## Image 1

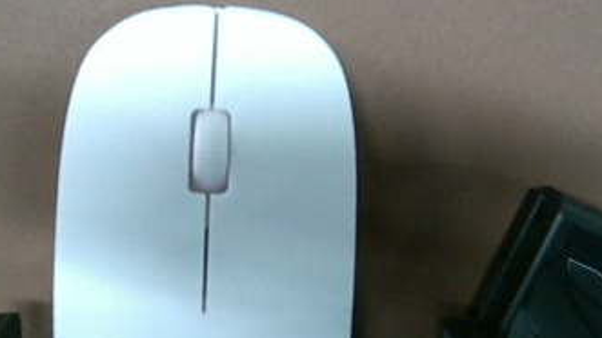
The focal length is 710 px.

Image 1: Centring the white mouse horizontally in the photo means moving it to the right.
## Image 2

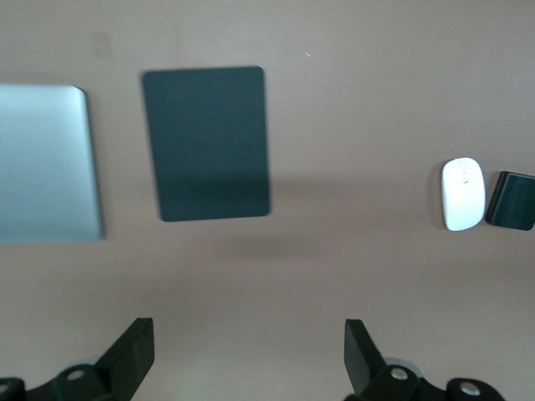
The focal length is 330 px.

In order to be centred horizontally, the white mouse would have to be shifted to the left.
